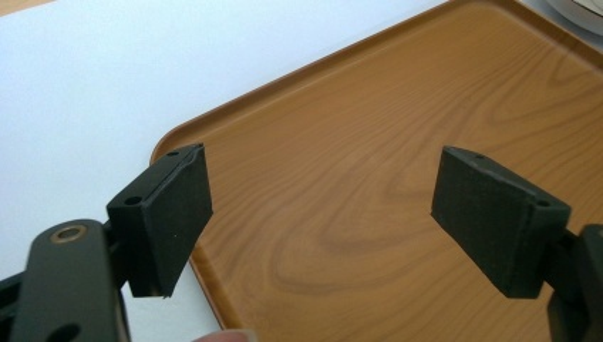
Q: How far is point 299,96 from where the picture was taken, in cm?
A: 25.3
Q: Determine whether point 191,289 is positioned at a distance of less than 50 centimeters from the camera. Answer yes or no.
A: Yes
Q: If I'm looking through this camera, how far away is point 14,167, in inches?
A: 8.7
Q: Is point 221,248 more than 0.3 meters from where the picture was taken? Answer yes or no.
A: No
